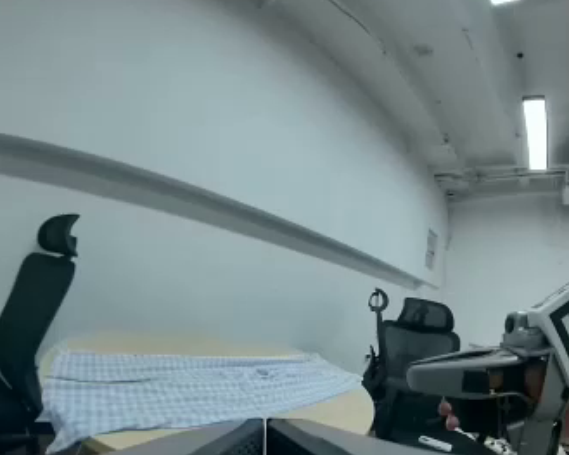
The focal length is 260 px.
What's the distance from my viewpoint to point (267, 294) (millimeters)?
Somewhere near 1857 mm.
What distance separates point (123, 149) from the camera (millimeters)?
1184 mm.
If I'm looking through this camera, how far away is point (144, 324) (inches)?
Depth: 49.7 in.
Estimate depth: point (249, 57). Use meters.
1.760 m from the camera.
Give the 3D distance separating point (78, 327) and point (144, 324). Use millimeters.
Close to 355 mm.
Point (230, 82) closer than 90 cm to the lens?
no
